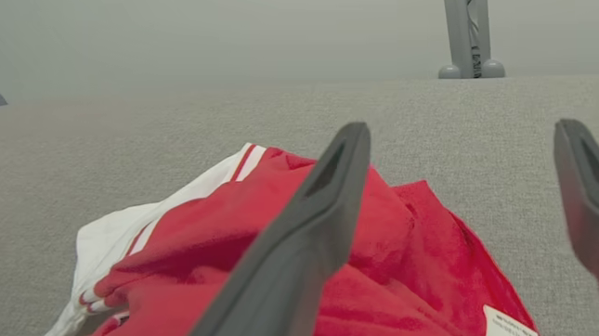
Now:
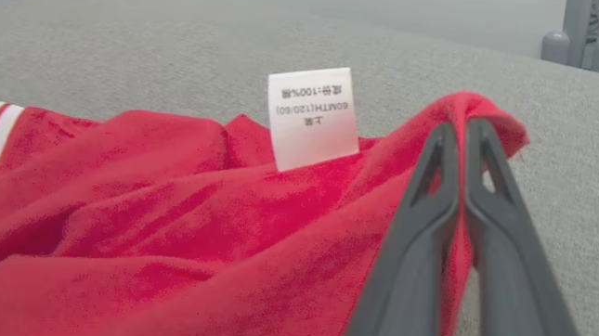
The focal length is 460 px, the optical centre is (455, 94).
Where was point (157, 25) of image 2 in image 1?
[104, 119]
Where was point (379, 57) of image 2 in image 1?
[307, 99]
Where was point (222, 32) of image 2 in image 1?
[166, 111]
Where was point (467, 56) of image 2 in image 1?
[376, 85]
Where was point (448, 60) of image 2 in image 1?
[362, 91]
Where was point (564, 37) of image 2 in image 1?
[455, 68]
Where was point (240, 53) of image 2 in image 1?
[189, 121]
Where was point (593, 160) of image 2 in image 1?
[478, 124]
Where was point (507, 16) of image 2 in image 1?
[405, 61]
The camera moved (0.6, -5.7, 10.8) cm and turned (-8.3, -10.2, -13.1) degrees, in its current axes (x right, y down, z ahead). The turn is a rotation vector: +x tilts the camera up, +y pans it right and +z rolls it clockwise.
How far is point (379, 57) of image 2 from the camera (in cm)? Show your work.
Same point in image 1: (307, 99)
Lens distortion: small
Corrected for the turn = (307, 99) rotated by (8.3, 10.2, 13.1) degrees = (402, 10)
Disparity in y = 10 − 57 = -47 px
Pixels from centre = 10 − 94 = -84 px
Depth = (focal length × move down − pixels from centre × move ahead) / disparity = (460 × (-5.7) − (-84) × 10.8) / (-47) = (-2622 − (-907.2)) / (-47) = -1714.8 / (-47) = 36.5 cm
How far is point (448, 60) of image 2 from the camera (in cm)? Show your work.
Same point in image 1: (362, 91)
Lens distortion: small
Corrected for the turn = (362, 91) rotated by (8.3, 10.2, 13.1) degrees = (455, 13)
Disparity in y = 13 − 60 = -47 px
Pixels from centre = 13 − 94 = -81 px
Depth = (focal length × move down − pixels from centre × move ahead) / disparity = (460 × (-5.7) − (-81) × 10.8) / (-47) = (-2622 − (-874.8)) / (-47) = -1747.2 / (-47) = 37.2 cm
